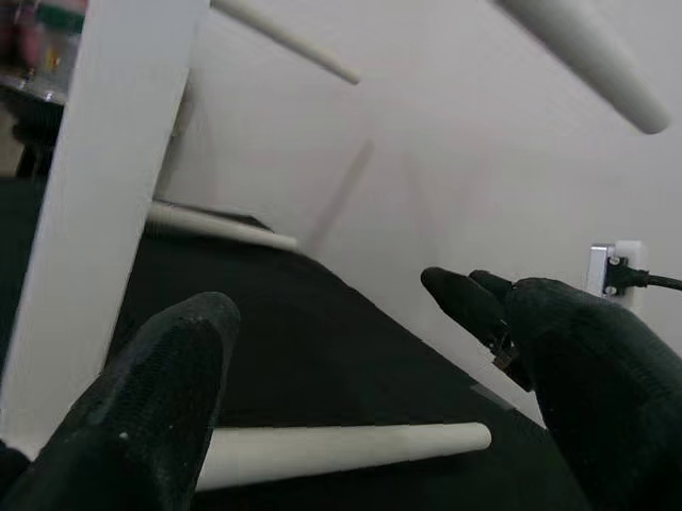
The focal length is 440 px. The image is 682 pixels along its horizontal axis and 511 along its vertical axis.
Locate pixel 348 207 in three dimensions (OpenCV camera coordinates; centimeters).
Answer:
(1.4, -10.3, 92.3)

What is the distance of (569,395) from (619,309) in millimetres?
17

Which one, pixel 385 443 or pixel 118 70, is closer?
pixel 118 70

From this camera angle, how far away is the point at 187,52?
0.621ft

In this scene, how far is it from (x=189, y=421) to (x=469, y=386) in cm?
65.2

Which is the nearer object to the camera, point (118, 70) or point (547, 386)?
point (547, 386)

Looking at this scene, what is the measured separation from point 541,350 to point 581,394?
1.2cm

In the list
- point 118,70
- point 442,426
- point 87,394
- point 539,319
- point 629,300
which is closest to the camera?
point 87,394

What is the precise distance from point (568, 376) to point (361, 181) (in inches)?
33.45

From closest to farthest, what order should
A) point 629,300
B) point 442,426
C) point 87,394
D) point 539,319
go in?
point 87,394 < point 539,319 < point 629,300 < point 442,426

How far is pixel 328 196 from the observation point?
953mm

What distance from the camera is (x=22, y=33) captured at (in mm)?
1120

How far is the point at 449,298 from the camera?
360mm

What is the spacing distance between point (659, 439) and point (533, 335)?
30 millimetres

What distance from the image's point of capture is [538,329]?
3.34 inches

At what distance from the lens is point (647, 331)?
70 mm

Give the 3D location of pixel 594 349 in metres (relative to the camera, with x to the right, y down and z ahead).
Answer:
(0.042, 0.016, 0.071)

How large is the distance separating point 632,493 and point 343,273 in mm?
863

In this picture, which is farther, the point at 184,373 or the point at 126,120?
the point at 126,120

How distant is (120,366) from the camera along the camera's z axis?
68mm

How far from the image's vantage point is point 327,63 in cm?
73.3

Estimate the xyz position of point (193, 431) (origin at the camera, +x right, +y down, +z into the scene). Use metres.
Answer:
(-0.025, 0.030, 0.073)

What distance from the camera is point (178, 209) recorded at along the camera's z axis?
738 mm
